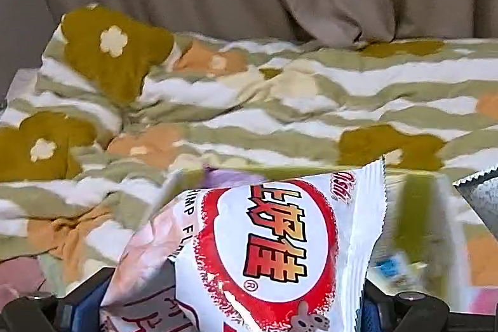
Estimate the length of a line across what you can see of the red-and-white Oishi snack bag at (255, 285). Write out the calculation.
Real size ≈ 4.8 cm
Opposite edges: (175, 281), (362, 291)
Size in pixels = √((362 - 175)² + (291 - 281)²) = 187 px
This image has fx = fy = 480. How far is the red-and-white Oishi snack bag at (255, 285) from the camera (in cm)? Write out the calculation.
Depth = focal length × real size / size in pixels = 480 × 4.8 / 187 = 12.3 cm
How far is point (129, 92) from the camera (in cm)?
118.9
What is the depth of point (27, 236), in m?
0.82
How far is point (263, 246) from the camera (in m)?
0.12
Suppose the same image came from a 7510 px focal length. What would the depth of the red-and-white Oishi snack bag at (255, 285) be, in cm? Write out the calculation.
Depth = focal length × real size / size in pixels = 7510 × 4.8 / 187 = 192.8 cm
